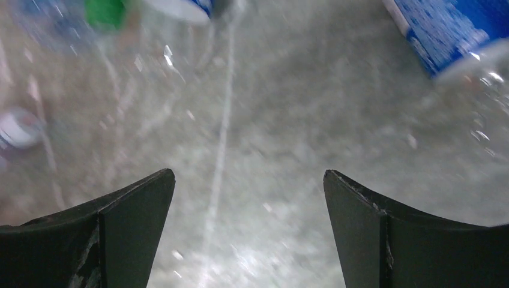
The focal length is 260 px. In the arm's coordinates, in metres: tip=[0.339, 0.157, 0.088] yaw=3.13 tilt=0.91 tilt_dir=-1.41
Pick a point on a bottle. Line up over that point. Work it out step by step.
Bottle: at (455, 30)
Spot straight below the gripper: (272, 166)
Error right in the image ≈ 0.121 m
Error up in the image ≈ 0.087 m
Image right, in the arm's axes = (cos(yaw), sin(yaw)) = (cos(3.13), sin(3.13)) = (-1.000, 0.012)
Image up, in the arm's axes = (-sin(yaw), cos(yaw)) = (-0.012, -1.000)
Move = error right × image right + error up × image up = 0.121 × (-1.000, 0.012) + 0.087 × (-0.012, -1.000) = (-0.122, -0.086) m
Target = tip + move = (0.339, 0.157) + (-0.122, -0.086) = (0.217, 0.071) m
Distance to move = √((-0.122)² + (-0.086)²) = 0.149 m
Lined up to begin with (within 0.02 m)? 0.149 ≥ 0.02, so no
